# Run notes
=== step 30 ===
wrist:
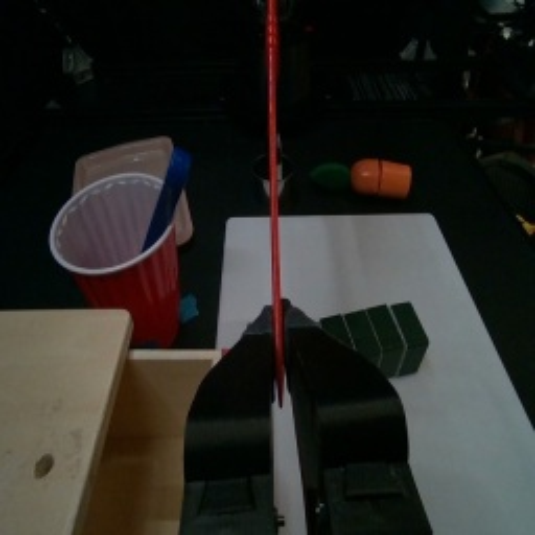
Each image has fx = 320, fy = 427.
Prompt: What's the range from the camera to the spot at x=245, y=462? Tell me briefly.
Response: About 0.072 m.

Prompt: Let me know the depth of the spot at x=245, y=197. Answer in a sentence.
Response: I'd estimate 0.396 m.

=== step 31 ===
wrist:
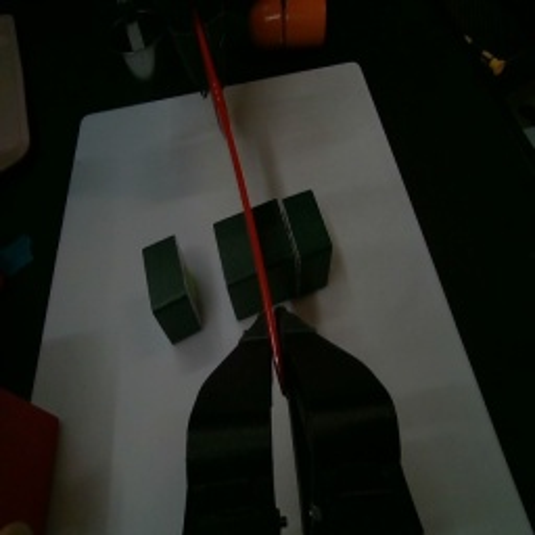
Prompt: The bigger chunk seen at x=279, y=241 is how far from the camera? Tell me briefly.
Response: Maybe 0.159 m.

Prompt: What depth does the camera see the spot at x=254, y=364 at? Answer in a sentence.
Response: That's 0.093 m.

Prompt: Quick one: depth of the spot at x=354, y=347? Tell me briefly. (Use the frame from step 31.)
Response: About 0.169 m from the camera.

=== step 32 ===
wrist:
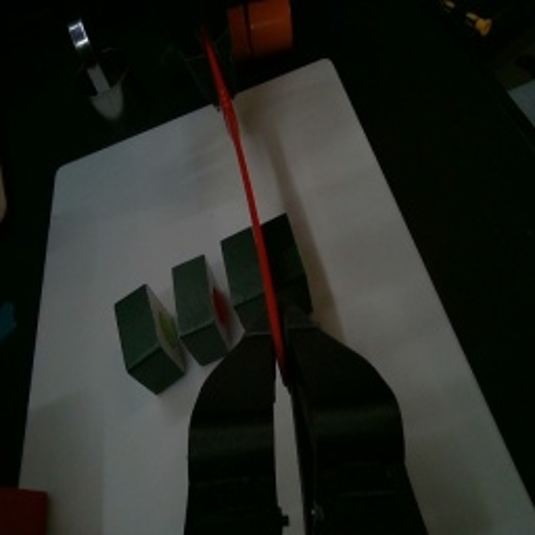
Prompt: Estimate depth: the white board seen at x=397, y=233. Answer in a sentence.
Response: That's 0.180 m.

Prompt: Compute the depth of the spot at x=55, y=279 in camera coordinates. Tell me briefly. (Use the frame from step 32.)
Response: Somewhere near 0.211 m.

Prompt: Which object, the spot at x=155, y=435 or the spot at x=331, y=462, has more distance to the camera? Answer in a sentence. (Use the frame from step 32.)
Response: The more distant is the spot at x=155, y=435.

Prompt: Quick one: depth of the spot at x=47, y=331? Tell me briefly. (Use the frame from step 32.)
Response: About 0.197 m.

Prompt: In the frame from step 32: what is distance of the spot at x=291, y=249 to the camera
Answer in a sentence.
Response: I'd say 0.151 m.

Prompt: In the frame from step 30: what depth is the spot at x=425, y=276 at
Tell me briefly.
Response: 0.322 m, roughly.

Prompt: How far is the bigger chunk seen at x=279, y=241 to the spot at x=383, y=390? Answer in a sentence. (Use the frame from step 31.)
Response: I get 0.090 m.

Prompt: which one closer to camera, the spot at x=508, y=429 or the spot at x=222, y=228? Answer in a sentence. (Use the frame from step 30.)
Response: The spot at x=508, y=429 sits closer.

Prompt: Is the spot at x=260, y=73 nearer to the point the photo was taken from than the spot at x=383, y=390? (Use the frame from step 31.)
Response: No.

